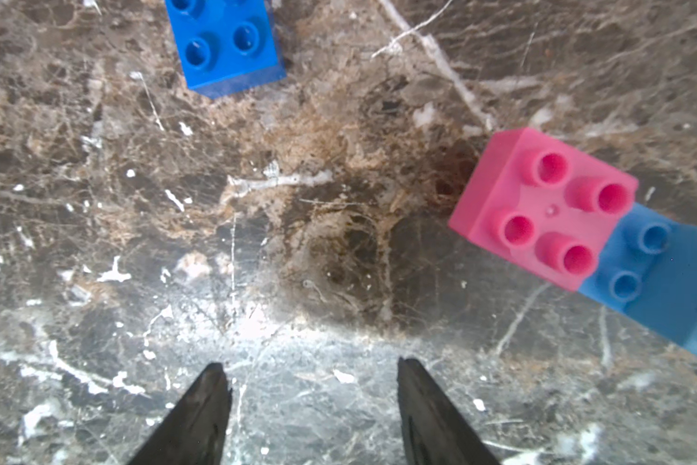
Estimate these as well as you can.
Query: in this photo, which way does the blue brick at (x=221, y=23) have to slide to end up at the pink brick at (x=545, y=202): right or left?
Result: right
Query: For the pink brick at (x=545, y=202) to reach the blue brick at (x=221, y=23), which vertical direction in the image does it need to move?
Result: up
